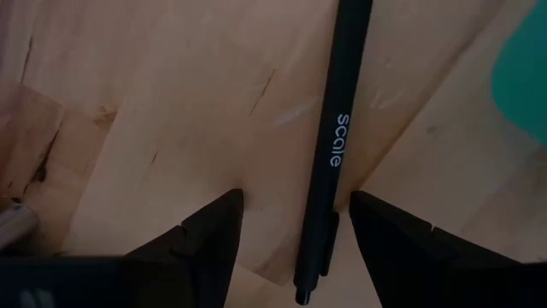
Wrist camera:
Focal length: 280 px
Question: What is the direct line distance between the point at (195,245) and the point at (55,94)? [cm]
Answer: Around 7.9 centimetres

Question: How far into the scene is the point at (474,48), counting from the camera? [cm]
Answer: Around 8.8 centimetres

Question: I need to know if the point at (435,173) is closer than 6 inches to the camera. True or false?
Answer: True

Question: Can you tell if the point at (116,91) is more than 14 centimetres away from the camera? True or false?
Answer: False

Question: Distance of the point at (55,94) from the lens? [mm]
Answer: Around 96 millimetres

